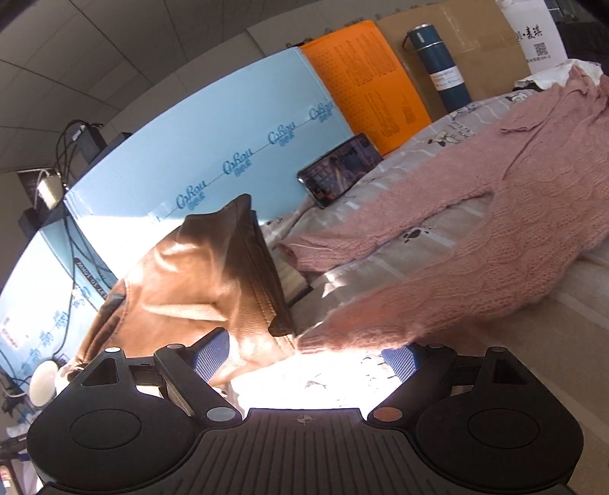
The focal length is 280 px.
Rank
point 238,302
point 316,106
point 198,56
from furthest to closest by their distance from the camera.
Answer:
point 198,56, point 316,106, point 238,302

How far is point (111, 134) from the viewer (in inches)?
120.95

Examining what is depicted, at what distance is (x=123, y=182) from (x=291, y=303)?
0.313 m

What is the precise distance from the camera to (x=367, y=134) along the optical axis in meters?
0.523

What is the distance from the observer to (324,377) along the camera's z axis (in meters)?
0.164

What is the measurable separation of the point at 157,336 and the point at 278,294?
0.348 feet

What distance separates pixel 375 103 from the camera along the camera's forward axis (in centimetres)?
49.8

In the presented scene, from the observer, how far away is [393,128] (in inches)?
20.51

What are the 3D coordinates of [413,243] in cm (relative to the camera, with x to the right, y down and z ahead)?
(8.9, -1.5, 22.2)

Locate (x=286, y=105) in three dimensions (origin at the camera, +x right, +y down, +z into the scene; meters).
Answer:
(-0.031, -0.256, 0.413)

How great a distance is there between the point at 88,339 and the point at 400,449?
0.320 metres

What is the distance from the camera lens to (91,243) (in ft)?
1.124

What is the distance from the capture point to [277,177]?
43.1cm

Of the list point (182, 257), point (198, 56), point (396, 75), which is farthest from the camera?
point (198, 56)

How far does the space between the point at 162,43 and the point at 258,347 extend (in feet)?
11.664

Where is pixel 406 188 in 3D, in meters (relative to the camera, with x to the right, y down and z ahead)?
(0.112, -0.082, 0.294)

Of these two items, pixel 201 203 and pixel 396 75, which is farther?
pixel 396 75

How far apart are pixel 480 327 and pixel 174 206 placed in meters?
0.399

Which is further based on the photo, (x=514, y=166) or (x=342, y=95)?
(x=342, y=95)

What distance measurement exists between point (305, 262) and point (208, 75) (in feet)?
13.630

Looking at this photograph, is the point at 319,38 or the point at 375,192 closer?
the point at 375,192

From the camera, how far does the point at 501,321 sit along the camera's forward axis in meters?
0.123

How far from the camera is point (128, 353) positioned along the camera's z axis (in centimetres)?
19.2
